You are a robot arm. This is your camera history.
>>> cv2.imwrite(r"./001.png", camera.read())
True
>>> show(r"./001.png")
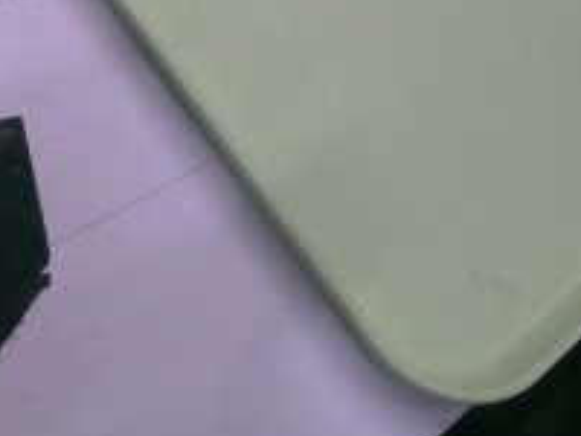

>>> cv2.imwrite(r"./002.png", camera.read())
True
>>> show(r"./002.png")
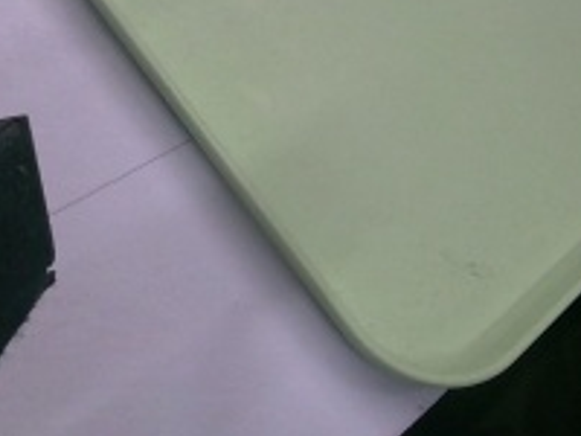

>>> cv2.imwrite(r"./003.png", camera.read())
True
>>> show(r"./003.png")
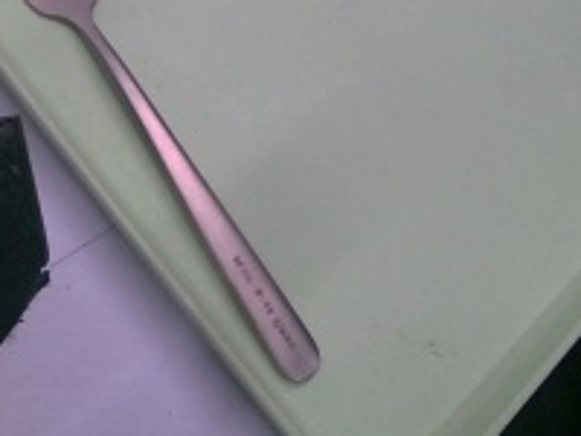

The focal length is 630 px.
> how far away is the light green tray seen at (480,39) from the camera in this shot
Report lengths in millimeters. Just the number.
241
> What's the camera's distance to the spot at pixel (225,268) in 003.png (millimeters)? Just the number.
179
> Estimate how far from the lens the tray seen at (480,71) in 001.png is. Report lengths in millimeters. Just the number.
238
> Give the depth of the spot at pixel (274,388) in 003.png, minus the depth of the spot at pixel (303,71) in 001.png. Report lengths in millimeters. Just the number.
-51
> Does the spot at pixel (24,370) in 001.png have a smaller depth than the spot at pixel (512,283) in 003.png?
yes
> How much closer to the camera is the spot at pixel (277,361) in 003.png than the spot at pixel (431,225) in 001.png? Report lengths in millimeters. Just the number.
33
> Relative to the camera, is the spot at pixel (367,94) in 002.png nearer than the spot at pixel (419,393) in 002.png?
no
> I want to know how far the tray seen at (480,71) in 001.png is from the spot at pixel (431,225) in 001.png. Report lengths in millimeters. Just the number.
73
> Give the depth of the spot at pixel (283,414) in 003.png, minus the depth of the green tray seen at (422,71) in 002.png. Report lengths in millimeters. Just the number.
-67
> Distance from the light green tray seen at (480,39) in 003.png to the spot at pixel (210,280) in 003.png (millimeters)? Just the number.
144
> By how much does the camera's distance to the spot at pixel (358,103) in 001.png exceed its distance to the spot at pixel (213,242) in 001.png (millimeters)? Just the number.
29
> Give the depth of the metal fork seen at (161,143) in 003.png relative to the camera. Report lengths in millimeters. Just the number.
187
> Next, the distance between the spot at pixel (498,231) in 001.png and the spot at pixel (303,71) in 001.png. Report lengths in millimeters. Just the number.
86
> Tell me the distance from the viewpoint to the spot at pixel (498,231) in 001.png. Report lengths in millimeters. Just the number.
209
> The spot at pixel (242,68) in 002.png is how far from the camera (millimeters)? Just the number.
209
